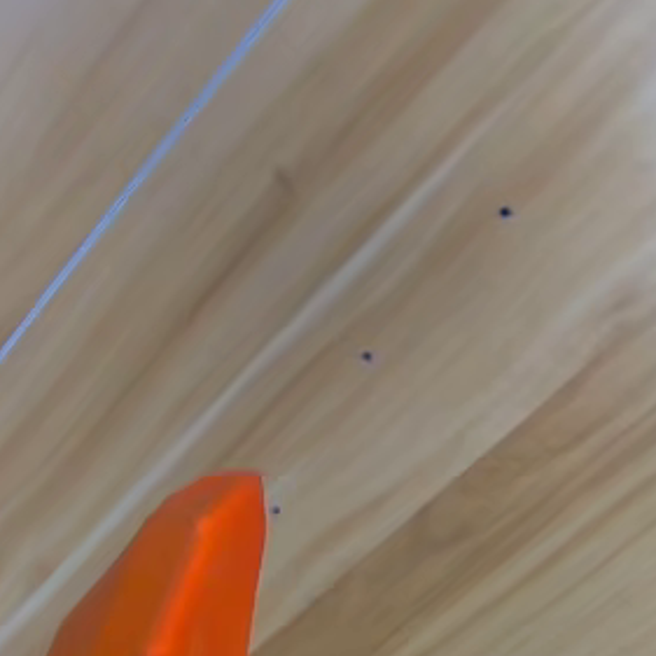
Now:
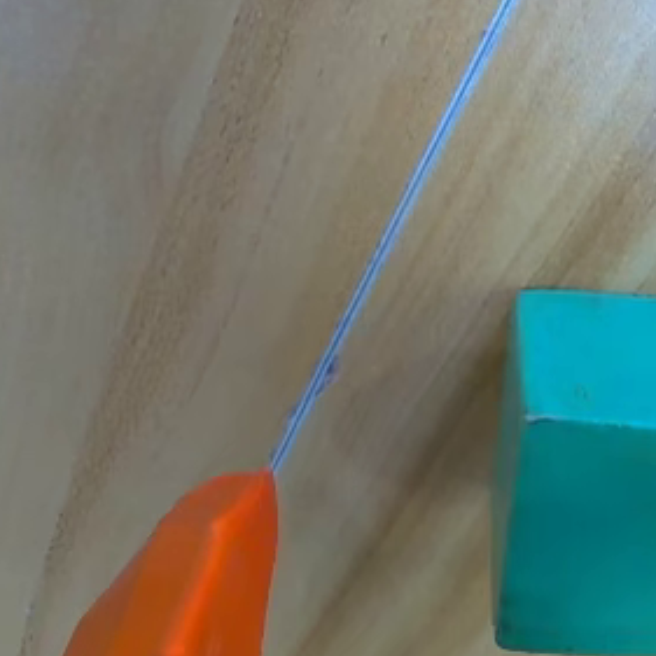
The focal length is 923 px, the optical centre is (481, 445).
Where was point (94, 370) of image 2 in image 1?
out of view
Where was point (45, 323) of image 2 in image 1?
out of view
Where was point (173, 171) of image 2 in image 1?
out of view
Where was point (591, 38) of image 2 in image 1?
out of view
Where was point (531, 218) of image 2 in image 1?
out of view
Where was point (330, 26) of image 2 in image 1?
out of view
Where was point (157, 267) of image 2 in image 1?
out of view
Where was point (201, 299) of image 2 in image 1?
out of view
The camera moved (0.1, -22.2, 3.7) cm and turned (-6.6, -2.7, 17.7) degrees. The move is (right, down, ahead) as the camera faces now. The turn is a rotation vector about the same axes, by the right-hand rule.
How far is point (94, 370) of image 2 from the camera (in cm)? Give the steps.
Same point in image 1: out of view, so can't triangulate
Depth by eye ≈ 15.4 cm
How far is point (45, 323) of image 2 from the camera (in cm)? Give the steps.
Same point in image 1: out of view, so can't triangulate
Depth by eye ≈ 15.0 cm
